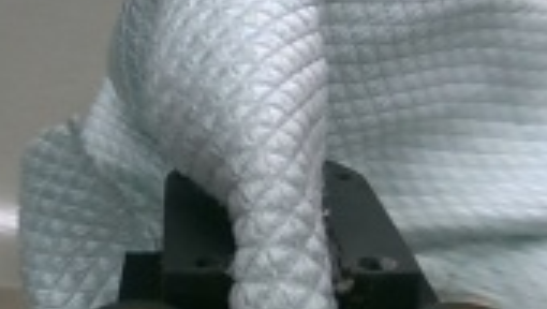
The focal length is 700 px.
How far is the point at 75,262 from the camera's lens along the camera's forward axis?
0.125m

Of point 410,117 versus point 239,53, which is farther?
point 410,117

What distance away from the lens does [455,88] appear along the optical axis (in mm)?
137

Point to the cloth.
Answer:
(361, 69)

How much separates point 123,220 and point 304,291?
59mm

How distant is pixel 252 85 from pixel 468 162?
0.070 meters

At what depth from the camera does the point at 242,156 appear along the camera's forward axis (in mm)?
88

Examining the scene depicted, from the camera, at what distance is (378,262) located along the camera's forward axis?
0.271 ft

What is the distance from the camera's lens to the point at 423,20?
0.126 m

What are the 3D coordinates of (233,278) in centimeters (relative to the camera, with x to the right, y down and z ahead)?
(-0.5, 1.4, 8.1)

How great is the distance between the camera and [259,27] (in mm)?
95

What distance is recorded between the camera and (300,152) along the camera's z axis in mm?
89

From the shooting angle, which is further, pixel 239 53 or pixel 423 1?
pixel 423 1

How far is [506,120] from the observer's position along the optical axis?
0.472 ft

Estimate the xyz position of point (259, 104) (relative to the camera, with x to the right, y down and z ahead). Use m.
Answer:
(-0.002, -0.006, 0.090)

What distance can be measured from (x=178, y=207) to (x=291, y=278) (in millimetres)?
20
